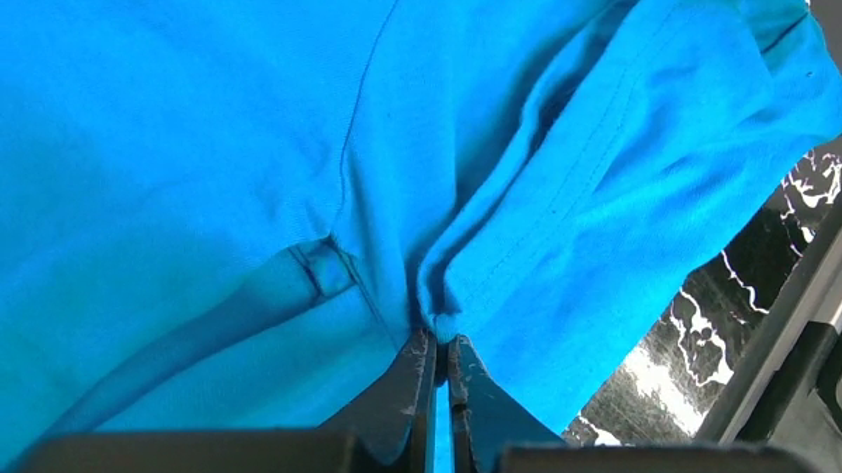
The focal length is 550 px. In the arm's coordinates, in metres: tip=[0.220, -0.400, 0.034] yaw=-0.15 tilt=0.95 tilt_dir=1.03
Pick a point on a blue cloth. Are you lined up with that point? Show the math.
Blue cloth: pixel (285, 155)
Going straight down, the gripper lands at: (444, 351)
Error right in the image ≈ -0.040 m
Error up in the image ≈ 0.052 m
Image right, in the arm's axes = (cos(yaw), sin(yaw)) = (cos(-0.15), sin(-0.15)) = (0.989, -0.149)
Image up, in the arm's axes = (-sin(yaw), cos(yaw)) = (0.149, 0.989)
Move = error right × image right + error up × image up = -0.040 × (0.989, -0.149) + 0.052 × (0.149, 0.989) = (-0.032, 0.057) m
New position = tip + move = (0.220, -0.400) + (-0.032, 0.057) = (0.188, -0.343) m
Distance to move = √((-0.032)² + 0.057²) = 0.065 m
Lined up (within 0.02 m)? 0.065 ≥ 0.02, so no
